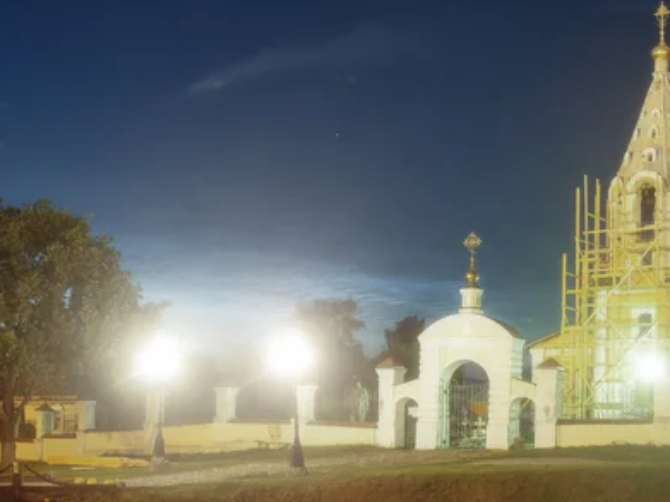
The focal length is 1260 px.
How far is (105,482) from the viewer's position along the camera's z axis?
27.1 metres

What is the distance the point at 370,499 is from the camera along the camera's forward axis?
73.3 feet

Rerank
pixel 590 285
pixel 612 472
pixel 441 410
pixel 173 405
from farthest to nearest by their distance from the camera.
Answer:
pixel 173 405 → pixel 590 285 → pixel 441 410 → pixel 612 472

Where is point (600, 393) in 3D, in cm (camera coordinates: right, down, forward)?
(820, 439, 3899)

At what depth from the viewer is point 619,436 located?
30.6 metres

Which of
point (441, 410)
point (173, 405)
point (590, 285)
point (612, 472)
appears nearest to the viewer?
point (612, 472)

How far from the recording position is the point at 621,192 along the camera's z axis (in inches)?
1656

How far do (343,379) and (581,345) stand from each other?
90.2ft

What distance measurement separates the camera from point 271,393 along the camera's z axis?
66446mm

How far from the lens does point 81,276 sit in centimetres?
3602

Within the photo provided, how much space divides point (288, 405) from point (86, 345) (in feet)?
89.6

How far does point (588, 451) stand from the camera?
2899 cm

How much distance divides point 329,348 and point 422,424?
33.4 metres

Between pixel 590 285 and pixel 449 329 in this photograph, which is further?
pixel 590 285

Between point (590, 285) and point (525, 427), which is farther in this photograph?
point (590, 285)

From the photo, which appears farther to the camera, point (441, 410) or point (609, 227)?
point (609, 227)

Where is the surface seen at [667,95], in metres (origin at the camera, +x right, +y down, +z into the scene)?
(11.25, -5.28, 42.88)

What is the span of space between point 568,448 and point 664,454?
3753 millimetres

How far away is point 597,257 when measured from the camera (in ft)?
133

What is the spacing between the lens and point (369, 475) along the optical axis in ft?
79.5

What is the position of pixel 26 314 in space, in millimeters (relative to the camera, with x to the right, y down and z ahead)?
(-8527, 1753, 34544)

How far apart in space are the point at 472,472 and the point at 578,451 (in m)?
6.18

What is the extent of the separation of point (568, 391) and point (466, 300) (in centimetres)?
682
